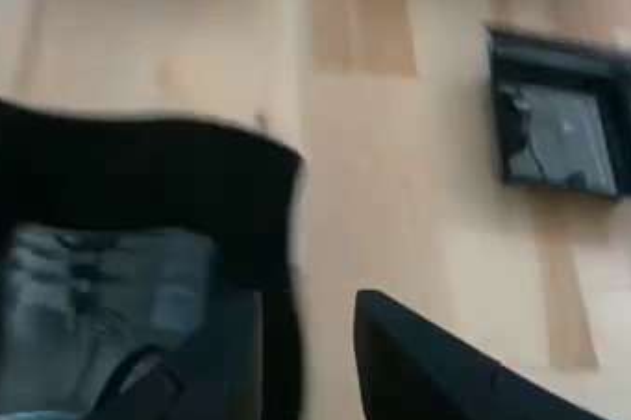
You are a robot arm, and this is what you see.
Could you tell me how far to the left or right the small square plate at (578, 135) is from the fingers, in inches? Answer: My estimate is 3.9 inches right.
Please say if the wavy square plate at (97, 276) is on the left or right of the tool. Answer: Left for the wavy square plate at (97, 276).
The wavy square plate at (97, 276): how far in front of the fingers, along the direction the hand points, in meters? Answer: Looks like 0.048 meters.
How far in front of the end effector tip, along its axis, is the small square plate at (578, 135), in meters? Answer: 0.105 meters or so.
